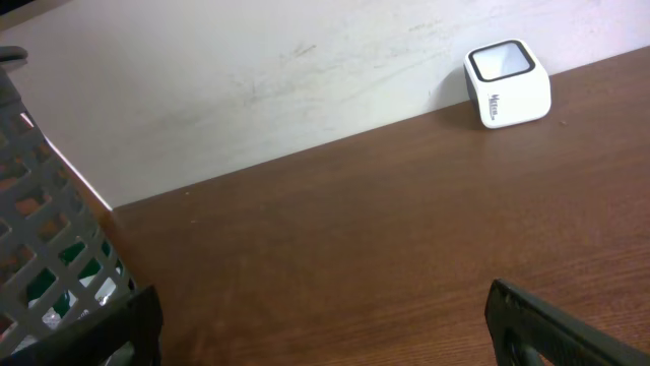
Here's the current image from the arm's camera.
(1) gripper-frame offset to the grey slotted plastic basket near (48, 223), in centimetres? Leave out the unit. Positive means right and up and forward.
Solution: [-19.7, -5.5, 12.5]
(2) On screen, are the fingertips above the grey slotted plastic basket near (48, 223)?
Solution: No.
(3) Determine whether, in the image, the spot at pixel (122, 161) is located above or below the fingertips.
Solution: Above.
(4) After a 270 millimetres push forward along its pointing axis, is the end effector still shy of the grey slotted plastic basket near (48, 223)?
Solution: No.
